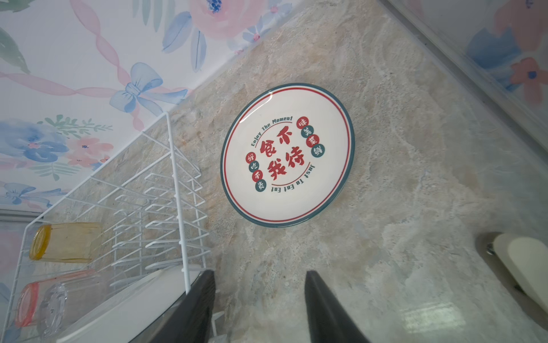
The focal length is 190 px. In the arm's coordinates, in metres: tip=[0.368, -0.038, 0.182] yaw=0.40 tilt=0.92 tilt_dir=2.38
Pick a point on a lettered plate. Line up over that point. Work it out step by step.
Lettered plate: pixel (288, 148)
Going straight down, the gripper lands at: (321, 260)
Gap right in the picture ≈ -0.029 m
Gap up in the picture ≈ 0.142 m
Picture right, in the arm's axes = (cos(yaw), sin(yaw)) = (cos(0.40), sin(0.40)) = (0.921, 0.389)
Picture up, in the arm's axes = (-sin(yaw), cos(yaw)) = (-0.389, 0.921)
Move = gap right × picture right + gap up × picture up = -0.029 × (0.921, 0.389) + 0.142 × (-0.389, 0.921) = (-0.082, 0.120) m
Target = tip + move = (0.368, -0.038) + (-0.082, 0.120) = (0.286, 0.082) m
Distance to move = √((-0.082)² + 0.120²) = 0.145 m
Lined up already (within 0.02 m)? 0.145 ≥ 0.02, so no
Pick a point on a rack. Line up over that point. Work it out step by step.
Rack: pixel (147, 207)
Going straight down, the gripper lands at: (321, 260)
Gap right in the picture ≈ -0.331 m
Gap up in the picture ≈ 0.086 m
Picture right, in the arm's axes = (cos(yaw), sin(yaw)) = (cos(0.40), sin(0.40)) = (0.921, 0.389)
Picture up, in the arm's axes = (-sin(yaw), cos(yaw)) = (-0.389, 0.921)
Move = gap right × picture right + gap up × picture up = -0.331 × (0.921, 0.389) + 0.086 × (-0.389, 0.921) = (-0.338, -0.050) m
Target = tip + move = (0.368, -0.038) + (-0.338, -0.050) = (0.030, -0.088) m
Distance to move = √((-0.338)² + (-0.050)²) = 0.342 m
Lined up already (within 0.02 m)? 0.342 ≥ 0.02, so no
